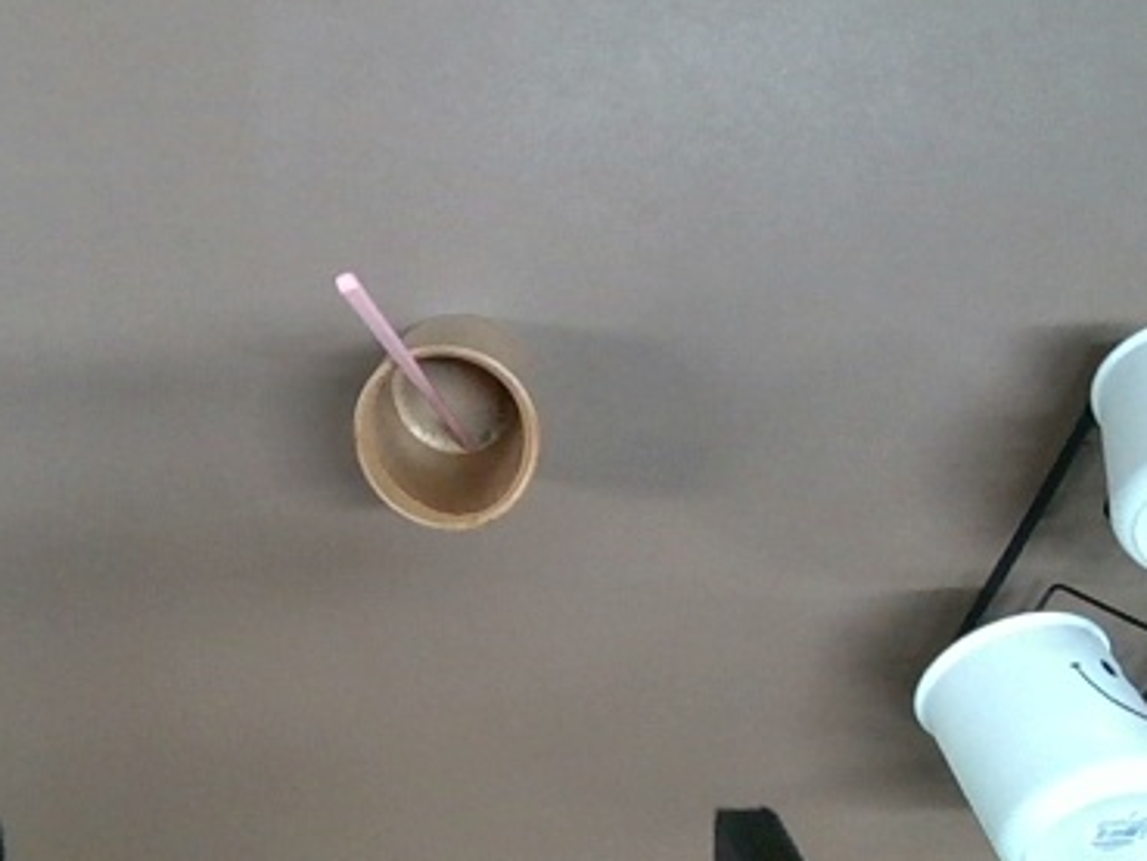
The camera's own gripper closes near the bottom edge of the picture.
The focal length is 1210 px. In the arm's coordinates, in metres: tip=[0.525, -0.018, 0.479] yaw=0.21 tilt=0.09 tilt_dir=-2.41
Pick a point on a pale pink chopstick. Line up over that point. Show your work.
Pale pink chopstick: pixel (393, 349)
Spot straight below the gripper: (484, 373)
Error right in the image: about -0.035 m
Error up in the image: about 0.024 m
Image right, in the arm's axes = (cos(yaw), sin(yaw)) = (cos(0.21), sin(0.21)) = (0.978, 0.208)
Image up, in the arm's axes = (-sin(yaw), cos(yaw)) = (-0.208, 0.978)
Move = error right * image right + error up * image up = -0.035 * (0.978, 0.208) + 0.024 * (-0.208, 0.978) = (-0.039, 0.016) m
Goal = tip + move = (0.525, -0.018) + (-0.039, 0.016) = (0.486, -0.002) m
Length of the move = sqrt((-0.039)^2 + 0.016^2) = 0.042 m
Lined up before moving (within 0.02 m)? 0.042 >= 0.02, so no
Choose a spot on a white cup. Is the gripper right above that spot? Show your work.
White cup: pixel (1077, 784)
Spot straight below the gripper: (484, 373)
Error right in the image: about 0.247 m
Error up in the image: about -0.154 m
Image right, in the arm's axes = (cos(yaw), sin(yaw)) = (cos(0.21), sin(0.21)) = (0.978, 0.208)
Image up, in the arm's axes = (-sin(yaw), cos(yaw)) = (-0.208, 0.978)
Move = error right * image right + error up * image up = 0.247 * (0.978, 0.208) + (-0.154) * (-0.208, 0.978) = (0.274, -0.099) m
Goal = tip + move = (0.525, -0.018) + (0.274, -0.099) = (0.799, -0.117) m
Length of the move = sqrt(0.274^2 + (-0.099)^2) = 0.291 m
Lined up (within 0.02 m)? 0.291 >= 0.02, so no
